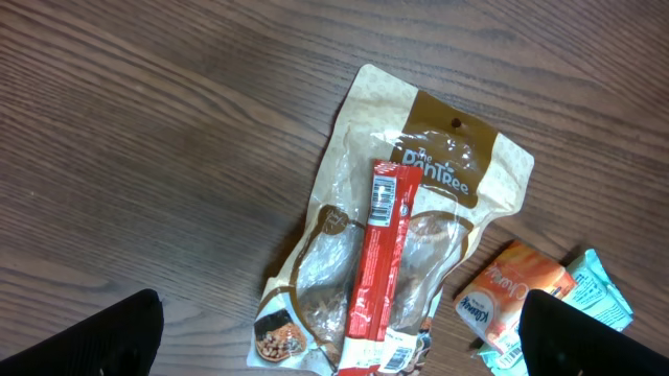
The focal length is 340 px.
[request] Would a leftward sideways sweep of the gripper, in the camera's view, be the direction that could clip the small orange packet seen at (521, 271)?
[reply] No.
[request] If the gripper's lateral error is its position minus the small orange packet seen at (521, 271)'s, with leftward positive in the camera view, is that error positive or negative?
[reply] Positive.
